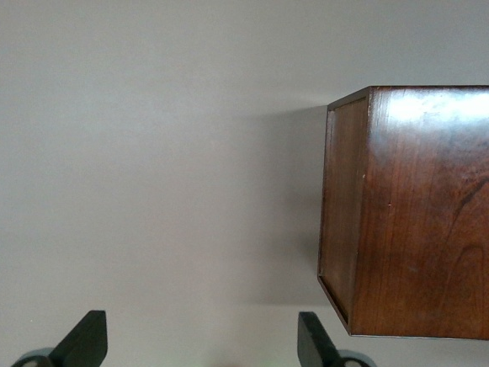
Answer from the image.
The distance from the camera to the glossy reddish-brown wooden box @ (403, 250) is 44 centimetres.
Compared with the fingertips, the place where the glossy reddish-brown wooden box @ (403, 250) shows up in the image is higher.
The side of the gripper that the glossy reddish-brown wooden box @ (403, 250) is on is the right.
